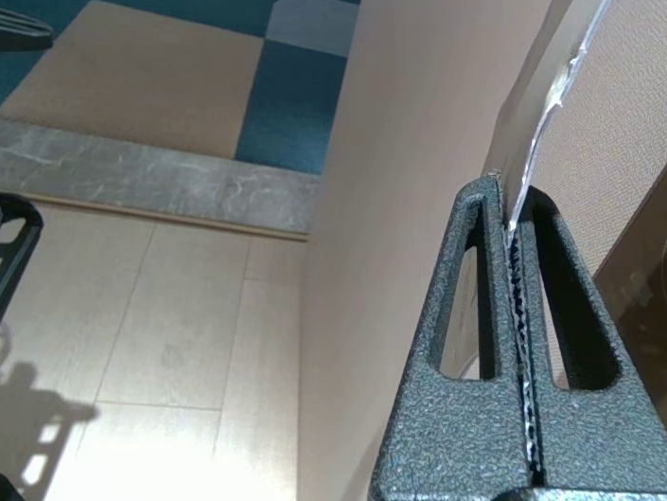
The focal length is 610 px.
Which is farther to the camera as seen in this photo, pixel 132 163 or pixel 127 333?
pixel 132 163

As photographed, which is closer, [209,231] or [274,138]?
[209,231]

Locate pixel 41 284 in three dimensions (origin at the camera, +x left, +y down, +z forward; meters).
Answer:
(0.515, 0.059, 1.211)

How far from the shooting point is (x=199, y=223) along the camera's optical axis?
1.363 metres

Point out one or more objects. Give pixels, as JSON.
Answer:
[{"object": "thin card", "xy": [553, 85]}]

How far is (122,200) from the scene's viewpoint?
4.499ft

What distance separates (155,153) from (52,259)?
0.351 metres

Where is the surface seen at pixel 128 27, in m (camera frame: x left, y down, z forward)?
(0.589, -0.655, 1.902)

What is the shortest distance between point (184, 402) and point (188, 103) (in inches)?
34.86

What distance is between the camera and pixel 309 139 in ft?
5.432

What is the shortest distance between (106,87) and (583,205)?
163.9 cm

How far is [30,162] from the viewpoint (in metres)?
1.405

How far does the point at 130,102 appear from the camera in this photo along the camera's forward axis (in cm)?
164.6

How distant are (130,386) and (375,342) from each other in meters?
0.641

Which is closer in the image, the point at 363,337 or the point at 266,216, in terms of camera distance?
the point at 363,337

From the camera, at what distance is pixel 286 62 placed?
1.912 metres

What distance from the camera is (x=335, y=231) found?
3.113ft

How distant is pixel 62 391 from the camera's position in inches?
42.30
